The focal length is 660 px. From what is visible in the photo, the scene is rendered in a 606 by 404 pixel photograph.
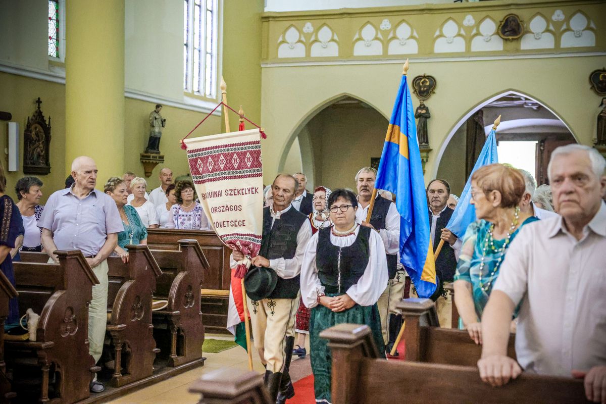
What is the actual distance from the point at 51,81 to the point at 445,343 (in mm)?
9069

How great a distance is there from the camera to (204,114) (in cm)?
1448

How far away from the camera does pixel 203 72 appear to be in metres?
14.7

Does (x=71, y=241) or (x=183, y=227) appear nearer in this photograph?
(x=71, y=241)

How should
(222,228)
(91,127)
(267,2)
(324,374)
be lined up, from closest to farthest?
(324,374), (222,228), (91,127), (267,2)

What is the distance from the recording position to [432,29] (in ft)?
35.3

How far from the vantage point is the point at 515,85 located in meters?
10.5

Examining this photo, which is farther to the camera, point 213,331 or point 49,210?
point 213,331

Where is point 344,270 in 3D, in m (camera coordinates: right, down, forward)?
(0.24, 0.40, 3.90)

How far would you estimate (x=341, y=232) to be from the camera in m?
3.97

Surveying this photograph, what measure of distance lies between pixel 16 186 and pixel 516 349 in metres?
5.19

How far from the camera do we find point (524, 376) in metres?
1.85

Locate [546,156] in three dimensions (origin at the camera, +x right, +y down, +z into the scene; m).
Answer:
(5.58, -1.05, 15.20)

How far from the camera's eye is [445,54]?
420 inches

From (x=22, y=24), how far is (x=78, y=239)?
633 centimetres

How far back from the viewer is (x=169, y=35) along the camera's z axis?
13219mm

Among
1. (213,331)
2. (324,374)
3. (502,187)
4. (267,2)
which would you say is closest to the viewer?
(502,187)

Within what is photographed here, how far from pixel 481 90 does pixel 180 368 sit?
7.15m

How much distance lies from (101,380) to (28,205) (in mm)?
1819

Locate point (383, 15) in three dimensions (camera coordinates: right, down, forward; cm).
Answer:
(133, -308, 1095)

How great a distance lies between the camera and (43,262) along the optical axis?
16.8 feet

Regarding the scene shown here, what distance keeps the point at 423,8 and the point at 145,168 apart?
18.8ft

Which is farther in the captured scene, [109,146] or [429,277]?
[109,146]
